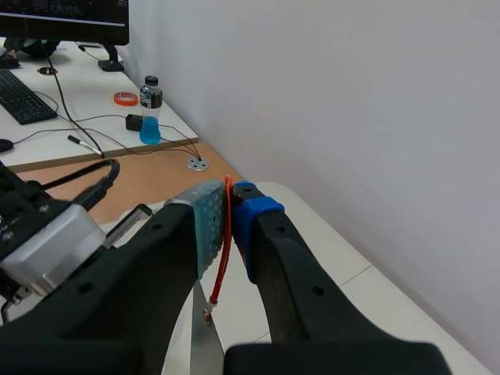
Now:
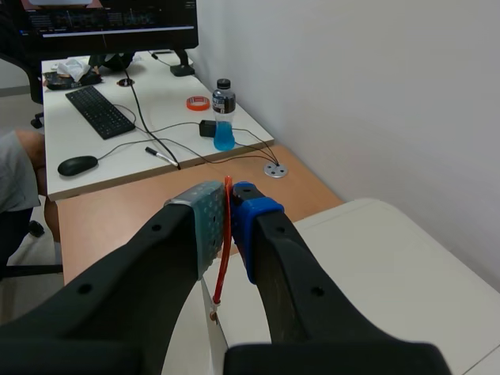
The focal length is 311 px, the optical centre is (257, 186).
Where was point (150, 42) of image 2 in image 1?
[78, 33]
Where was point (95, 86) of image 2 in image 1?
[11, 71]
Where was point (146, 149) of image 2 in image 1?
[69, 137]
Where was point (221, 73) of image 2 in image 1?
[150, 71]
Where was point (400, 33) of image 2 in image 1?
[299, 52]
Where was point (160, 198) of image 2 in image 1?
[82, 183]
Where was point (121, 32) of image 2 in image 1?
[46, 18]
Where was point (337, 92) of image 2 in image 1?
[252, 97]
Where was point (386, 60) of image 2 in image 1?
[289, 72]
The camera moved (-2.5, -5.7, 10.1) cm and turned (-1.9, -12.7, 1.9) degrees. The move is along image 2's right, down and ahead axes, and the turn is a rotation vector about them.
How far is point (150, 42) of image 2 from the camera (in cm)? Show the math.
Same point in image 1: (78, 33)
Lens distortion: small
Without the rotation = (78, 33) rotated by (1.9, 12.7, -1.9) degrees = (154, 40)
Disparity in x = 154 - 150 = 4 px, too small to triangulate
Estimated depth ≈ 116.2 cm
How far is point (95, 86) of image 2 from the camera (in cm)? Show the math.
Same point in image 1: (11, 71)
Lens distortion: too large to triangulate
Estimated depth ≈ 128.4 cm
